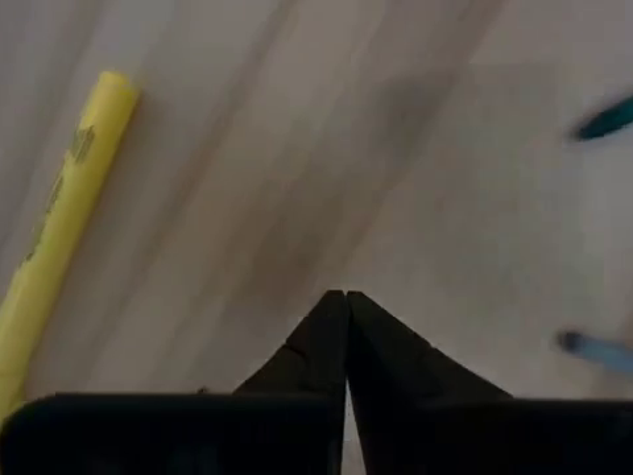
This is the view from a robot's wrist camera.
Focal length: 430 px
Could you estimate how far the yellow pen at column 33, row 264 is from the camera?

Depth: 0.097 metres.

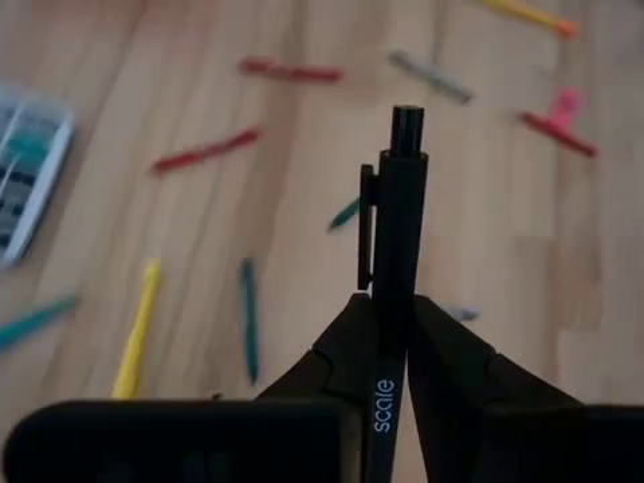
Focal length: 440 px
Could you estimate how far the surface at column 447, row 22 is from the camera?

Depth: 0.430 metres.

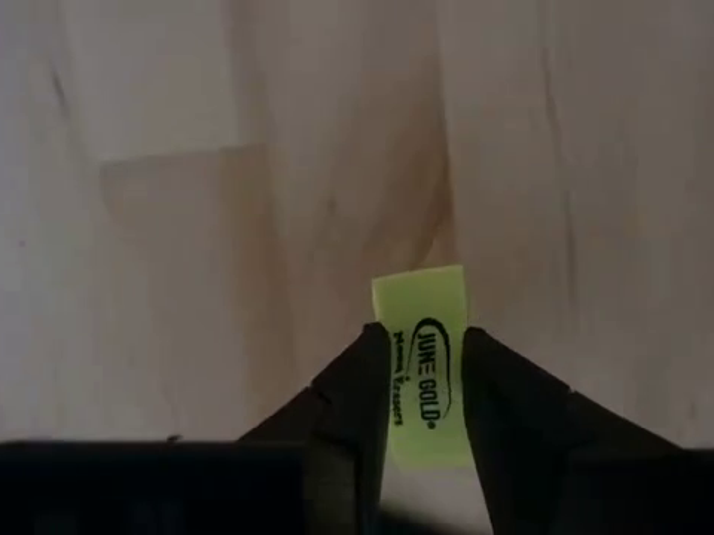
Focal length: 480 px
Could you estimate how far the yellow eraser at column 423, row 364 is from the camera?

Depth: 0.107 metres.

